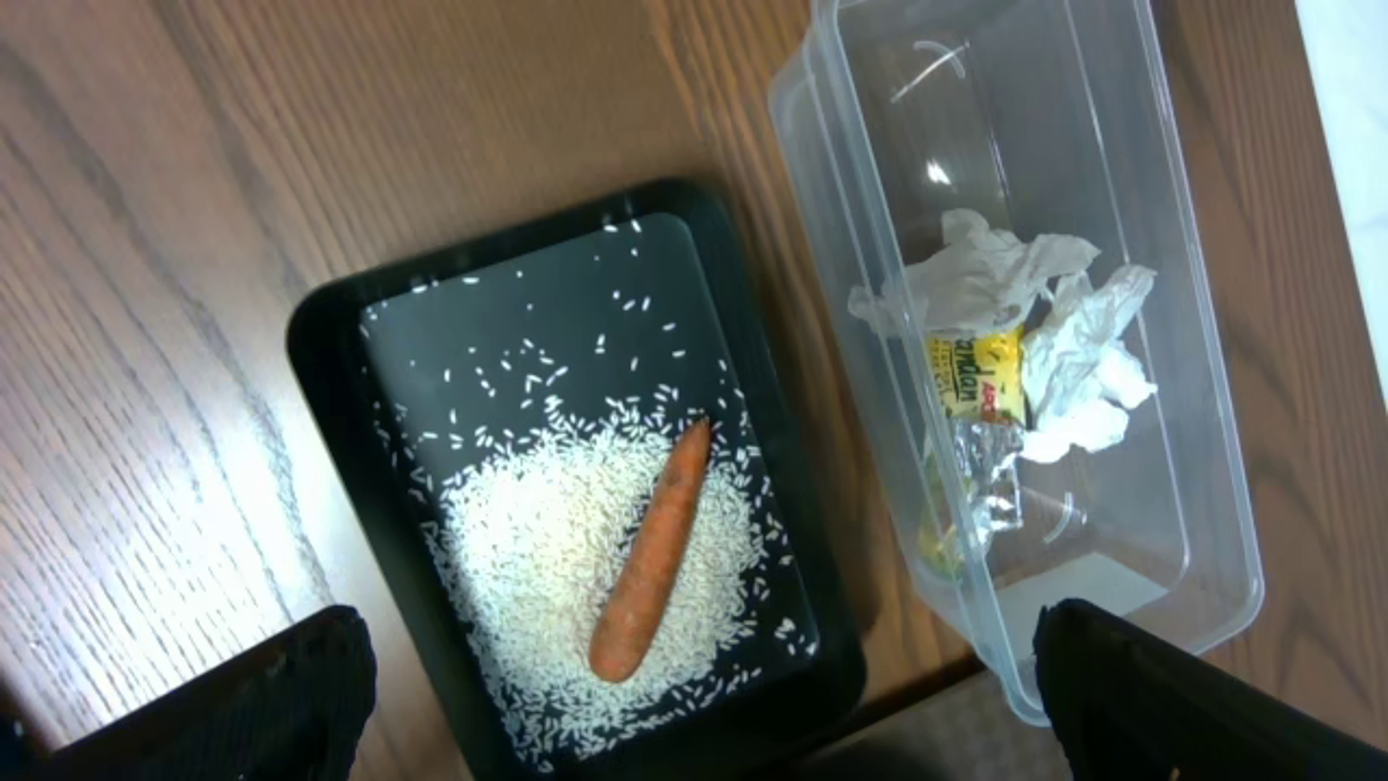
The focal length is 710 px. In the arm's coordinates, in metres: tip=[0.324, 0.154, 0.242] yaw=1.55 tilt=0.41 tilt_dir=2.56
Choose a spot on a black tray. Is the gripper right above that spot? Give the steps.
Black tray: pixel (445, 322)
Going straight down, the gripper lands at: (577, 403)
Offset right in the image ≈ -0.060 m
Offset up in the image ≈ 0.038 m
Image right, in the arm's axes = (cos(yaw), sin(yaw)) = (cos(1.55), sin(1.55)) = (0.021, 1.000)
Image up, in the arm's axes = (-sin(yaw), cos(yaw)) = (-1.000, 0.021)
Move = offset right · image right + offset up · image up = -0.060 · (0.021, 1.000) + 0.038 · (-1.000, 0.021) = (-0.039, -0.059) m
Target = tip + move = (0.324, 0.154) + (-0.039, -0.059) = (0.285, 0.095) m
Distance to move = √((-0.039)² + (-0.059)²) = 0.071 m
Lined up (within 0.02 m)? 0.071 ≥ 0.02, so no
